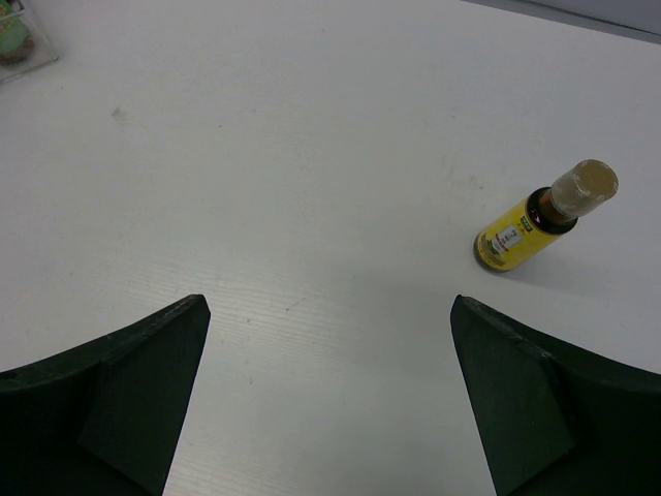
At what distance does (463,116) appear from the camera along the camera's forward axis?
0.429 m

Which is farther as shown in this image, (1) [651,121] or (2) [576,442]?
(1) [651,121]

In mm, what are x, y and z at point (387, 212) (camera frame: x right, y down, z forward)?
(59, -33, 393)

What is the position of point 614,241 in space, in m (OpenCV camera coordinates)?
(0.278, -0.005, 0.390)

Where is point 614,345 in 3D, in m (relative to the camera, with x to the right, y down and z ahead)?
(0.256, 0.089, 0.359)

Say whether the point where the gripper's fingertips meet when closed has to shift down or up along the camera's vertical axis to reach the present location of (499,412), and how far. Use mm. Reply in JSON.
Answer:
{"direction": "down", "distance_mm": 22}

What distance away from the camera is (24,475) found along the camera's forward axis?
0.066 meters

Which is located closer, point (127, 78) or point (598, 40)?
point (127, 78)

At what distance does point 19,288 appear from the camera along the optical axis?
0.360 meters

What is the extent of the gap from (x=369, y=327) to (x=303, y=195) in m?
0.139

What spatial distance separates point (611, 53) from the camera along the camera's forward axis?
461 millimetres

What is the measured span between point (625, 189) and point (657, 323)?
13.5 cm

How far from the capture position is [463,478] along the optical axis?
0.324 meters

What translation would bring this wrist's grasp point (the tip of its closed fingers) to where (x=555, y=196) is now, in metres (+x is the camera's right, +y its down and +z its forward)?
(0.147, -0.053, 0.111)

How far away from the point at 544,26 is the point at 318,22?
264 millimetres

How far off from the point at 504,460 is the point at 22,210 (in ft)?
1.465

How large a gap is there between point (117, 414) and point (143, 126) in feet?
1.276

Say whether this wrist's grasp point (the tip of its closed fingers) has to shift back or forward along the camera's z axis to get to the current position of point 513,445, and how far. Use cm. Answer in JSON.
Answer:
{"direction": "back", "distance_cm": 5.3}

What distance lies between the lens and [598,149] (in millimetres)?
421

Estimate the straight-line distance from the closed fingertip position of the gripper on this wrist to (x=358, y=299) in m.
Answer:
0.220

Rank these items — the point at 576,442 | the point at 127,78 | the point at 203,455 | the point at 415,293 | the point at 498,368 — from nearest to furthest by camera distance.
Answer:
the point at 576,442 → the point at 498,368 → the point at 203,455 → the point at 415,293 → the point at 127,78

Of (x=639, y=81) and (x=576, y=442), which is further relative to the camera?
(x=639, y=81)

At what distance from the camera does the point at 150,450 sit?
0.343ft

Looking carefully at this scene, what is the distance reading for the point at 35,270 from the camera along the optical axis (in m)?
0.366

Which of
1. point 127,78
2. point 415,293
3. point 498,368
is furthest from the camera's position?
point 127,78

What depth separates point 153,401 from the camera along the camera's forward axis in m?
0.107

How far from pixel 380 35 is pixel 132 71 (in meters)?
0.276
